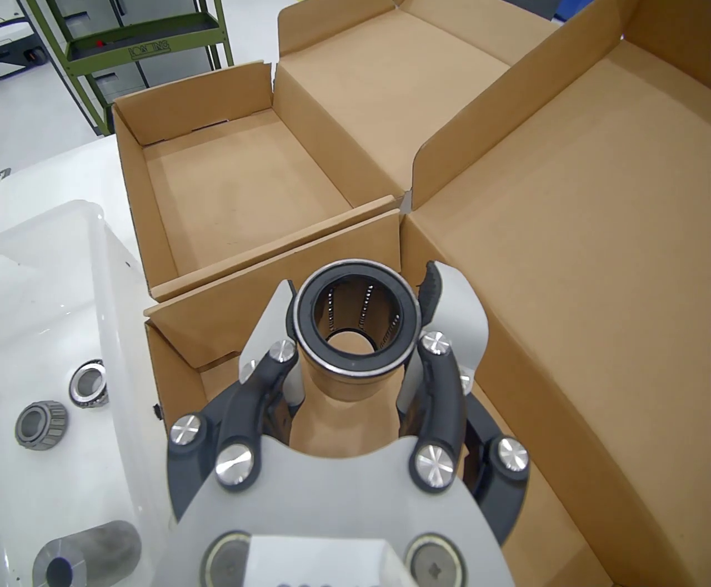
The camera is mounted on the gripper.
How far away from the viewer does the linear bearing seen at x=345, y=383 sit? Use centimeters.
9.5
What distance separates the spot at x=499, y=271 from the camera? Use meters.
0.173
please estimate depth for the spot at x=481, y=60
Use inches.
11.3
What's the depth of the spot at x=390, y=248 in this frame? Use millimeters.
232
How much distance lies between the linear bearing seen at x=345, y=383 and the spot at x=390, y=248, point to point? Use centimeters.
15.7
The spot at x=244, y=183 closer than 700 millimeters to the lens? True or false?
True
